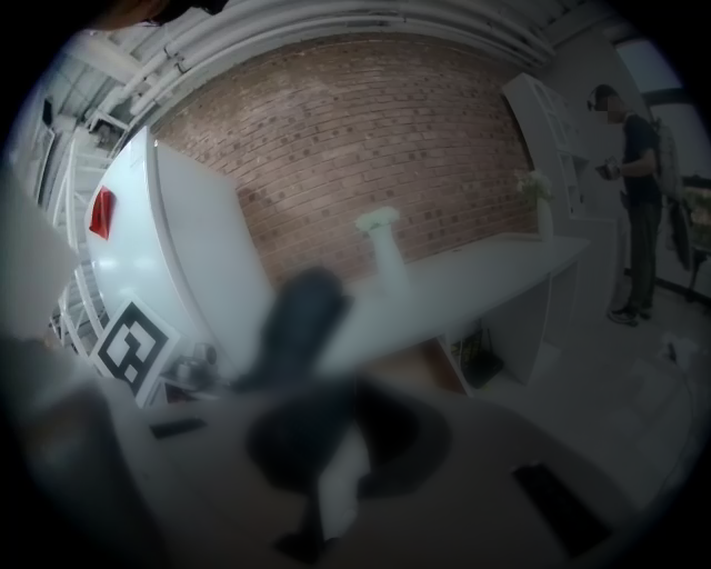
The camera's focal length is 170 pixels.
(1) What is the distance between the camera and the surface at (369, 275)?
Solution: around 94.9 cm
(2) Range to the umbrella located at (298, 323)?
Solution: around 14.8 cm
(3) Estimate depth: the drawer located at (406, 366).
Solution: around 54.5 cm
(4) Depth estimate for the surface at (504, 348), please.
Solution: around 78.8 cm
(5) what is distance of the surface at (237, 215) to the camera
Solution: around 67.9 cm
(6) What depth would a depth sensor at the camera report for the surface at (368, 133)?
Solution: around 73.4 cm
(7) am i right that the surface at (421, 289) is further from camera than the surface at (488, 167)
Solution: no
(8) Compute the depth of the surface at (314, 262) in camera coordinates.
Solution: around 90.1 cm
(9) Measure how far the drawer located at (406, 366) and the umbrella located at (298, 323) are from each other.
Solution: around 51.6 cm
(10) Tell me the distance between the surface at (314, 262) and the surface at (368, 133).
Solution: around 78.8 cm
